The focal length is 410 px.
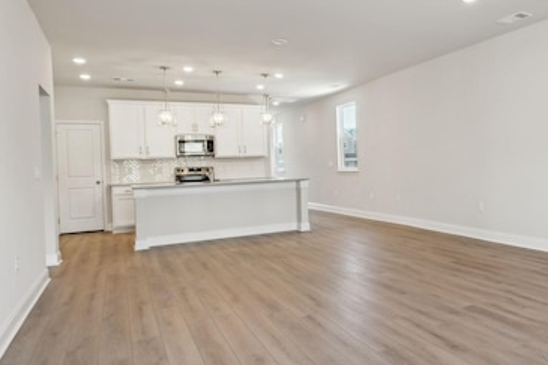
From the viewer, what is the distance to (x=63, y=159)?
8.40 m

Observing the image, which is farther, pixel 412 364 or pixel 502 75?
pixel 502 75

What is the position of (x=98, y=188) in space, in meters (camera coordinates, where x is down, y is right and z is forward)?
(0.09, -3.18, 8.62)

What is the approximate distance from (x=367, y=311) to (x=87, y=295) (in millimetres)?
2592

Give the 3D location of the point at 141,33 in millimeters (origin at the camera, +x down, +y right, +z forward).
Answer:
(-1783, -1505, 5272)

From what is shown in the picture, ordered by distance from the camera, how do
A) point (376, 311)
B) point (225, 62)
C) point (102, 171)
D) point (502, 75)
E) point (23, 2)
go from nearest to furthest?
point (376, 311) < point (23, 2) < point (502, 75) < point (225, 62) < point (102, 171)

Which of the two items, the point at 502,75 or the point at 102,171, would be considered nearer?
the point at 502,75

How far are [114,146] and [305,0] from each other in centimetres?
556

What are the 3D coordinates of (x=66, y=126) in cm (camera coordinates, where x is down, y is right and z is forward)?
(-104, -367, 847)

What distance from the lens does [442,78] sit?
612 centimetres

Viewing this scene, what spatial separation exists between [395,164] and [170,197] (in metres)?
3.90

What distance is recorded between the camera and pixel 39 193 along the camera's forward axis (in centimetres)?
472

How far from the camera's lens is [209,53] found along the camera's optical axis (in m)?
6.11

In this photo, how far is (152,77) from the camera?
7.85 metres

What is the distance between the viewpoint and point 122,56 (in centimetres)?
637

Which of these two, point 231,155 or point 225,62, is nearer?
point 225,62

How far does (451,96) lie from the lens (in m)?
5.96

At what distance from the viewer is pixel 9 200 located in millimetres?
3370

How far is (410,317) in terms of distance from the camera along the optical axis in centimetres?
288

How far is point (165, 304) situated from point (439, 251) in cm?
320

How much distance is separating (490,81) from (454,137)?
1033 millimetres

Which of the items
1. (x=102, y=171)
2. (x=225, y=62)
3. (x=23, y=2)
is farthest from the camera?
(x=102, y=171)

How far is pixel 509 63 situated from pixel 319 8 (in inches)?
106
